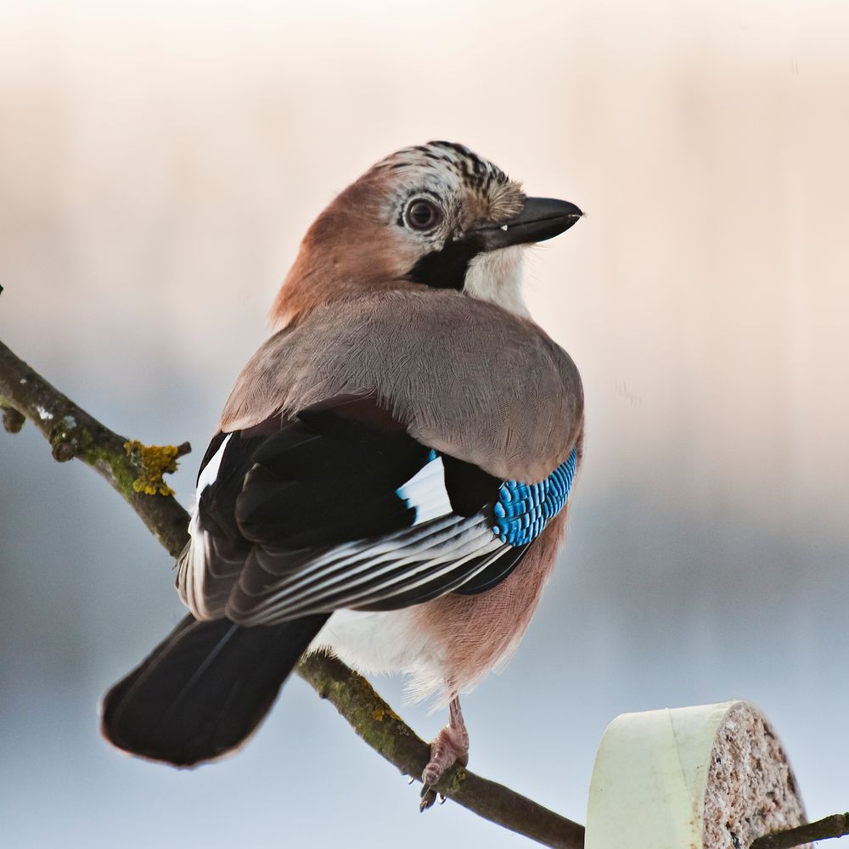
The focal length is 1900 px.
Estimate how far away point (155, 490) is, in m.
0.673
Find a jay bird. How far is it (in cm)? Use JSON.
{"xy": [377, 467], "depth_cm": 58.5}
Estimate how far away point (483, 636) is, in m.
0.658
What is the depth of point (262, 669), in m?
0.550
